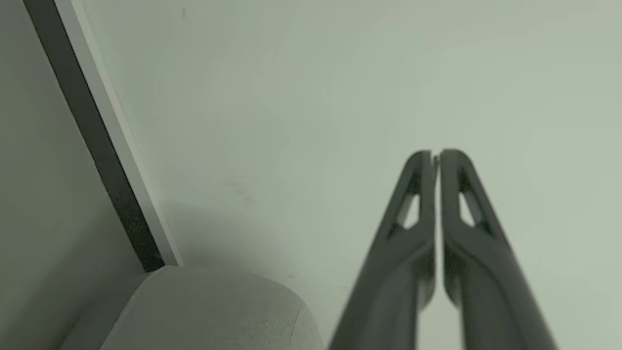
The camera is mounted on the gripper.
Which is farther from the spot the photo was taken from, the point at (244, 219) or the point at (531, 186)?
The point at (244, 219).
Which is farther from the spot the photo was taken from, the point at (173, 28) or the point at (555, 5)?
The point at (173, 28).
distance camera the point at (175, 300)
Measure in centimetres. Round it.
Approximately 71 cm.
